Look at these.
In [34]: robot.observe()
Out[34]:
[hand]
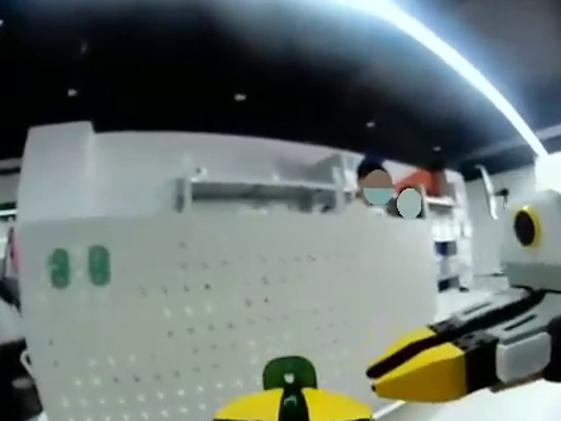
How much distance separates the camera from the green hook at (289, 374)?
0.11 m
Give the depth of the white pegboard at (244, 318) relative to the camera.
0.34 m
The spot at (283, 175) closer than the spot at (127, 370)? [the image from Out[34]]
nope
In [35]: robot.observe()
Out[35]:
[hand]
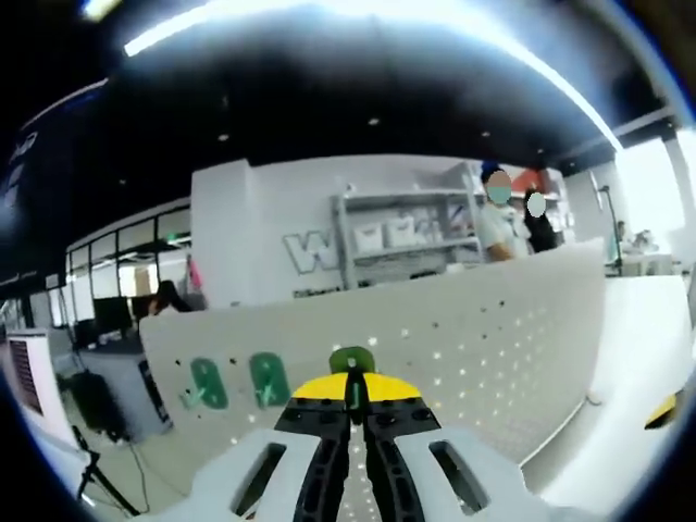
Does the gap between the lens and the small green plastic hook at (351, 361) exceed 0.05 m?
yep
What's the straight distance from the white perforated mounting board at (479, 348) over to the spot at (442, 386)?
0.05 m
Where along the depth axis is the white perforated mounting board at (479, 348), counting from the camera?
0.18 m
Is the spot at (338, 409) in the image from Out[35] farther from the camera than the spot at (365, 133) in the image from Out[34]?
nope
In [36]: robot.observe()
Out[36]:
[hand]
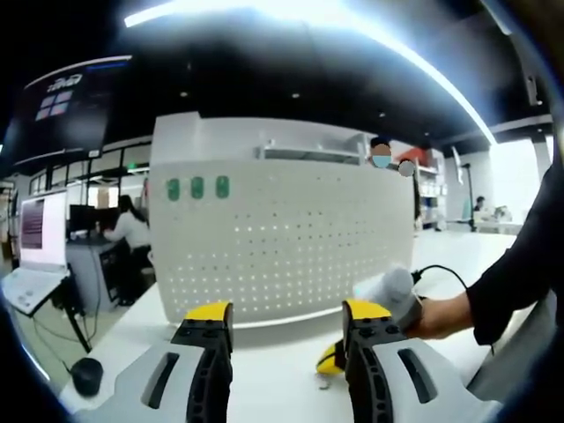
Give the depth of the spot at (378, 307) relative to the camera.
0.09 m
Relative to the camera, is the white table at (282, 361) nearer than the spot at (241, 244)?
yep
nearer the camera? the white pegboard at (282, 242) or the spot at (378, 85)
the white pegboard at (282, 242)
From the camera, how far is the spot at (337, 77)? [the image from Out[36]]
1.95 m
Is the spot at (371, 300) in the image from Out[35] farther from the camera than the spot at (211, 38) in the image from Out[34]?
nope
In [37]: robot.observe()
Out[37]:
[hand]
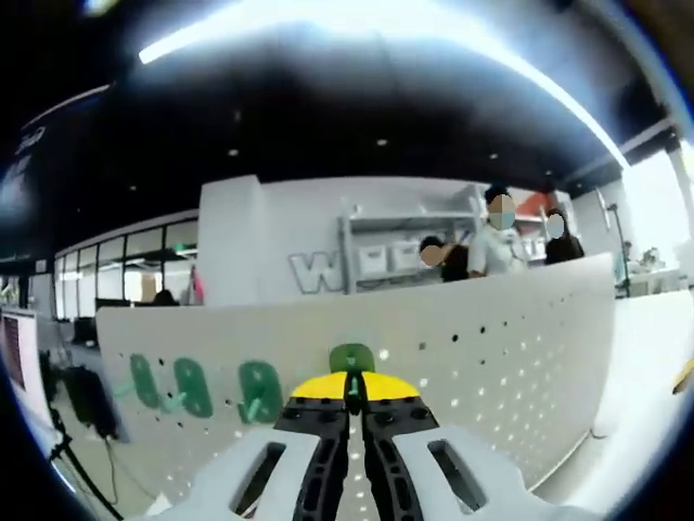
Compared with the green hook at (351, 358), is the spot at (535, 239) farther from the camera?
yep
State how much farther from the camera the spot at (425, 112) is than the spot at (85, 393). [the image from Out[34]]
2.87 m
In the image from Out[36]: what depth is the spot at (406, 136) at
3.20 m
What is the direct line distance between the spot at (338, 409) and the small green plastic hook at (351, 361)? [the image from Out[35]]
0.05 m
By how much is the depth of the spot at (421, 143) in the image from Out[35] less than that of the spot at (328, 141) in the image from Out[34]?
0.96 m
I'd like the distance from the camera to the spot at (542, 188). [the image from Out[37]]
3.08 m
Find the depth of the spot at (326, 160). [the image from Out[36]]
2.87 m
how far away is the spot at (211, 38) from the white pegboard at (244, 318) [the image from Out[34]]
2.24 m
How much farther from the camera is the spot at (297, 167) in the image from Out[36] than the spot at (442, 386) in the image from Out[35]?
0.22 m
